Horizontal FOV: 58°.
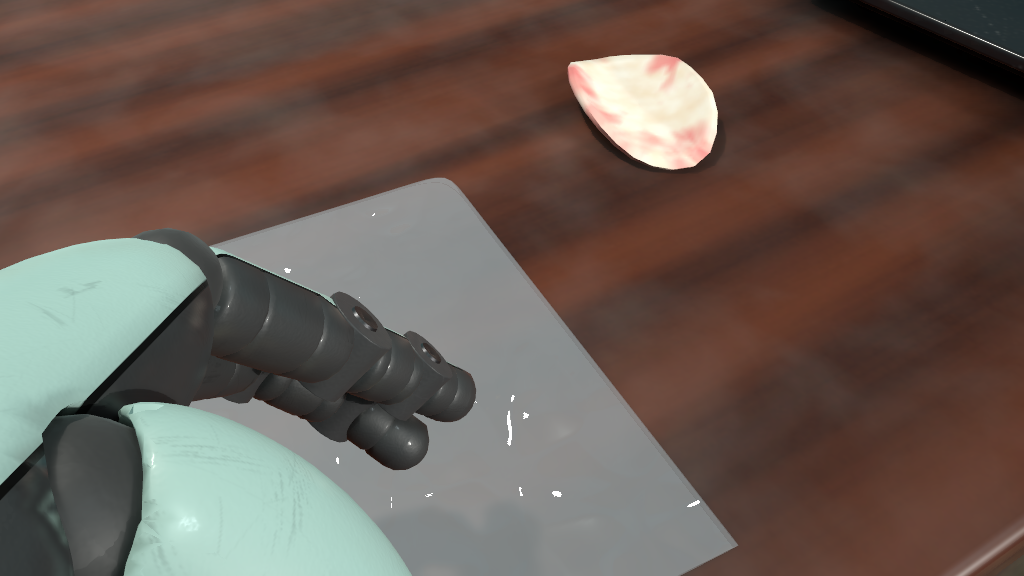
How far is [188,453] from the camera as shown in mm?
75

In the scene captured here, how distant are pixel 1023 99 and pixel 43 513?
348 mm

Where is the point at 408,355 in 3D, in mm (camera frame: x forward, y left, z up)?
(160, 18, -12)

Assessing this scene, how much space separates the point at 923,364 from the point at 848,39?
0.169 metres

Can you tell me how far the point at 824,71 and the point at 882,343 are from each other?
13.7cm

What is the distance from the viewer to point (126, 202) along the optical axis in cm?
28.2

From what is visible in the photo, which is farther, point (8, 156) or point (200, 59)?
point (200, 59)

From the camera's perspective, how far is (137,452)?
0.249ft

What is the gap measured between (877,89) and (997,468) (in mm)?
164

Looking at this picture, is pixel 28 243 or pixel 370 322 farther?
pixel 28 243

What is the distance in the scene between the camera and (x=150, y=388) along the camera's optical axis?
88 millimetres

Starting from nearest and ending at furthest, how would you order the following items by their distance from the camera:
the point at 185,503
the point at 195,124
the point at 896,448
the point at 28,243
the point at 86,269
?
the point at 185,503 → the point at 86,269 → the point at 896,448 → the point at 28,243 → the point at 195,124

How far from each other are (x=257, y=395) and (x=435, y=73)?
7.80 inches

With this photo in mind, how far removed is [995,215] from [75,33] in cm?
33.6

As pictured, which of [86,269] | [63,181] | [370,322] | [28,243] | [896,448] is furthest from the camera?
[63,181]

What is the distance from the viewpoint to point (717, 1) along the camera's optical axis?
378 millimetres

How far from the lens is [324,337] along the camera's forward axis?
14.0 cm

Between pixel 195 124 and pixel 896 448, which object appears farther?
pixel 195 124

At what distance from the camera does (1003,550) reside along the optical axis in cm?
20.0

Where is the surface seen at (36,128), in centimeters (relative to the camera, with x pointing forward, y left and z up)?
(31.0, 16.1, 5.4)

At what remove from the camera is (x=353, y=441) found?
0.180 metres

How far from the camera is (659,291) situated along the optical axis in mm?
255

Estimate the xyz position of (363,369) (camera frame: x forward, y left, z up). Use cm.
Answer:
(15.1, 2.4, -1.3)
